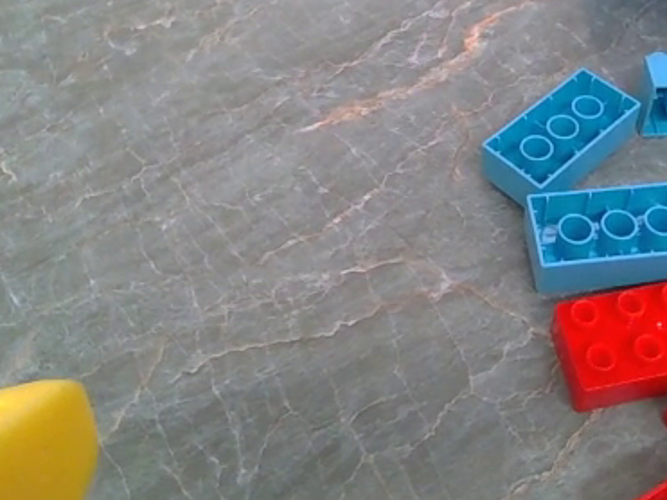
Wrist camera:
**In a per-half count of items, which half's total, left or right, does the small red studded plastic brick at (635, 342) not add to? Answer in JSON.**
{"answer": "left"}

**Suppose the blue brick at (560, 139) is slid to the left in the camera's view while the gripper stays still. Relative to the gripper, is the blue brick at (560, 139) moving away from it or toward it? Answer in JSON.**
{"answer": "toward it"}

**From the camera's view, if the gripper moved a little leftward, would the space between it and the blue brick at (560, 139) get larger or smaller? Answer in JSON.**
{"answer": "larger"}

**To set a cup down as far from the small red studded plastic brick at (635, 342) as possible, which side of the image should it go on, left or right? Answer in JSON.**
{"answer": "left"}

